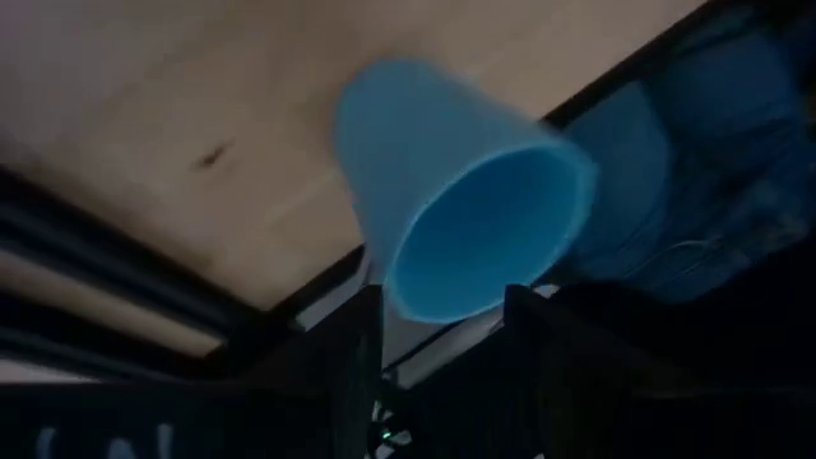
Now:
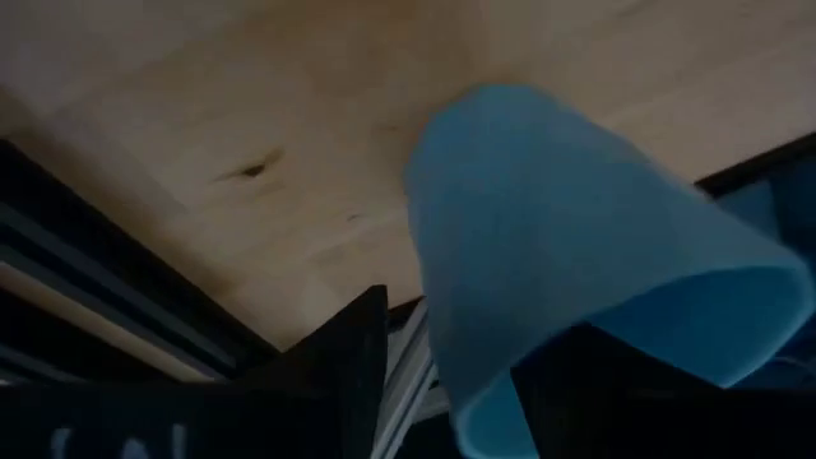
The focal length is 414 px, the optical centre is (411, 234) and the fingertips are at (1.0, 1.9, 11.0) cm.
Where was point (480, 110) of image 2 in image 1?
[372, 79]
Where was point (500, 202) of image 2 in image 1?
[387, 141]
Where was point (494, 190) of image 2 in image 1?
[383, 135]
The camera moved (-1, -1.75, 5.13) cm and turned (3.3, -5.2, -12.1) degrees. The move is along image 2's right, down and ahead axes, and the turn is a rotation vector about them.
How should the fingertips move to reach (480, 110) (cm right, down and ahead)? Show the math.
Match in image 1: (372, 79)
Lens distortion: small
With the camera's turn undone = (372, 79) rotated by (-3.3, 5.2, 12.1) degrees = (440, 105)
Parallax in x = 440 - 480 = -40 px
Pixels from centre = 440 - 411 = 29 px
Depth = (focal length * move right - pixels from centre * move ahead) / parallax = (414 * (-1) - 29 * 5.13) / (-40) = (-414 - 148.77) / (-40) = -562.77 / (-40) = 14.1 cm
Right of the camera = (x - centre x) * depth / focal length = (480 - 411) * 14.1 / 414 = 2.4 cm
Down from the camera = (y - centre y) * depth / focal length = (110 - 234) * 14.1 / 414 = -4.2 cm
Offset = (right, down, depth) - fingertips = (2.4, -4.2, 14.1) - (1.0, 1.9, 11.0) = (1.4, -6.1, 3.1) cm
Would the fingertips close on that exact spot? no
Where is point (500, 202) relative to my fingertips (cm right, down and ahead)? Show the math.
Match in image 1: (387, 141)
Lens distortion: small
With the camera's turn undone = (387, 141) rotated by (-3.3, 5.2, 12.1) degrees = (442, 167)
Parallax in x = 442 - 500 = -58 px
Pixels from centre = 442 - 411 = 31 px
Depth = (focal length * move right - pixels from centre * move ahead) / parallax = (414 * (-1) - 31 * 5.13) / (-58) = (-414 - 159.03) / (-58) = -573.03 / (-58) = 9.9 cm
Right of the camera = (x - centre x) * depth / focal length = (500 - 411) * 9.9 / 414 = 2.1 cm
Down from the camera = (y - centre y) * depth / focal length = (202 - 234) * 9.9 / 414 = -0.8 cm
Offset = (right, down, depth) - fingertips = (2.1, -0.8, 9.9) - (1.0, 1.9, 11.0) = (1.1, -2.7, -1.1) cm
Would the fingertips close on that exact spot? no
